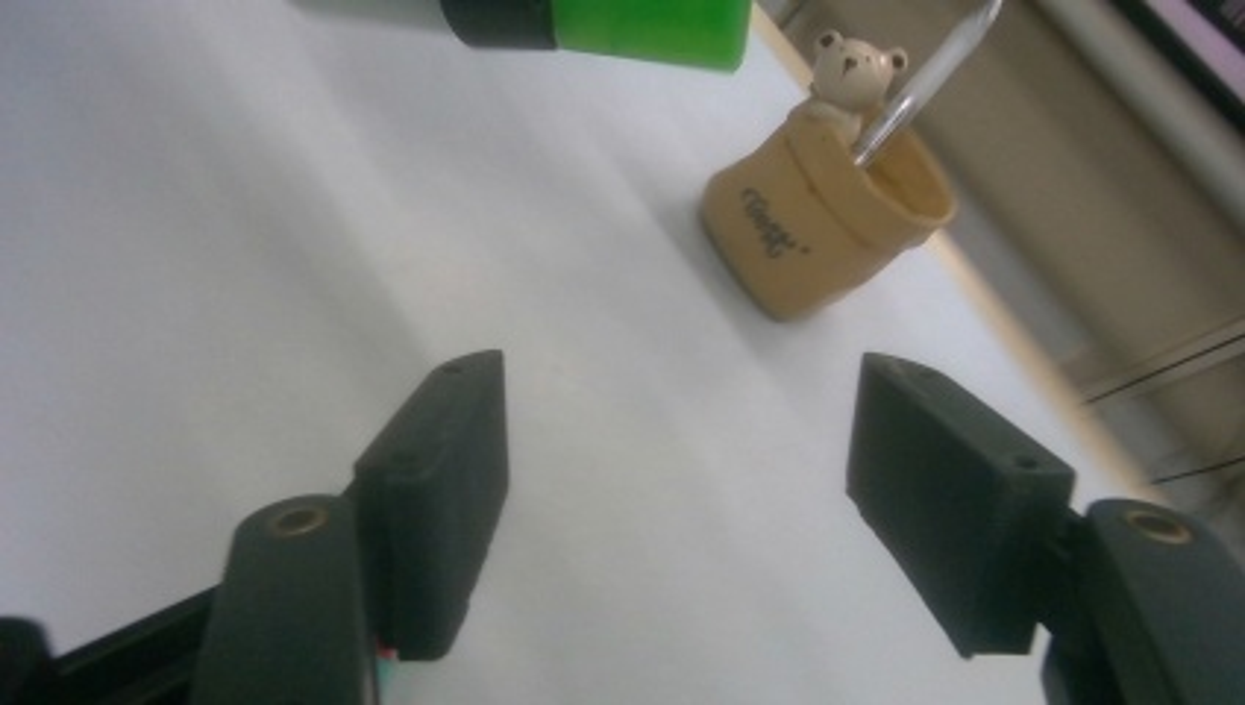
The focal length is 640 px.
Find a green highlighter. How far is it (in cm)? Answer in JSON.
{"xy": [688, 33], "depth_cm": 12.8}
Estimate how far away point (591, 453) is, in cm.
20.8
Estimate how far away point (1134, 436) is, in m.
1.52
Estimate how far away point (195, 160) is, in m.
0.19
